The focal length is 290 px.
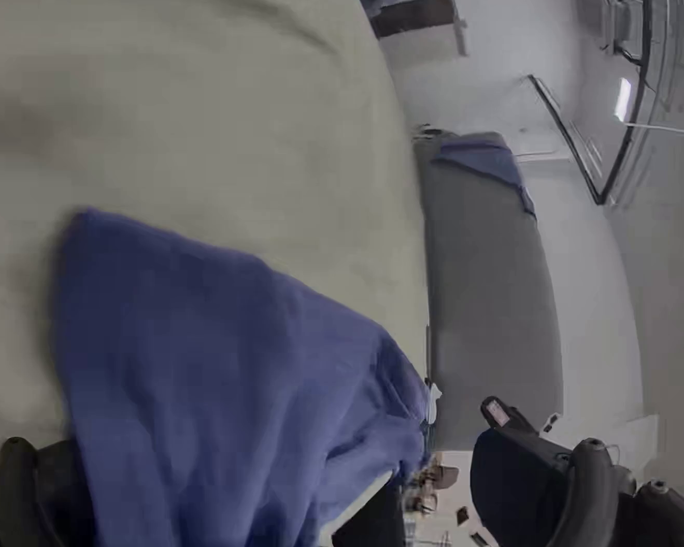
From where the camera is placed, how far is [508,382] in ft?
2.808

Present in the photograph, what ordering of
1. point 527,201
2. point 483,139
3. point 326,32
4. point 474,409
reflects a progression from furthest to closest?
point 483,139 → point 527,201 → point 474,409 → point 326,32

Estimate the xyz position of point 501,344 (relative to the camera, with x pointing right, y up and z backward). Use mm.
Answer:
(560, -235, -920)

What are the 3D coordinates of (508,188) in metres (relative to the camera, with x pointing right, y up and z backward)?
(0.749, 0.380, -1.166)

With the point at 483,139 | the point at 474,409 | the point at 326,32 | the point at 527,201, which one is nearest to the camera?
the point at 326,32

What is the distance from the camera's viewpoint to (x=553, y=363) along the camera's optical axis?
83.0 centimetres

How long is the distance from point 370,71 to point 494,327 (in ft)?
3.053

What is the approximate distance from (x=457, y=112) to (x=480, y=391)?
27.193 feet

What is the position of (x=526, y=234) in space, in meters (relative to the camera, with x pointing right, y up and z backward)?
(0.759, 0.162, -1.065)

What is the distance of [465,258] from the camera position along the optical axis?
1.101 metres

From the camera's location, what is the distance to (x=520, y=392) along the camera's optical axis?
32.50 inches

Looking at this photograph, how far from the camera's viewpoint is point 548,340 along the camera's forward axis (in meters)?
0.872

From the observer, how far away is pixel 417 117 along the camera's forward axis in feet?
24.169

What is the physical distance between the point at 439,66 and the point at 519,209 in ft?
22.867

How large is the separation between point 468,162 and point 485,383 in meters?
0.957

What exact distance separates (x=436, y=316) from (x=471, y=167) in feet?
2.358

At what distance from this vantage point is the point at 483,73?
5849 mm

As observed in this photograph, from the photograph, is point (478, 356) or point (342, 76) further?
point (478, 356)

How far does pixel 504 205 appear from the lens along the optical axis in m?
1.139

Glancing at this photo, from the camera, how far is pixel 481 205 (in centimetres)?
117.1

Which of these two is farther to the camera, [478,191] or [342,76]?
[478,191]

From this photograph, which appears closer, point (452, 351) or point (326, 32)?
point (326, 32)

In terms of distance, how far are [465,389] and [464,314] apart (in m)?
0.266
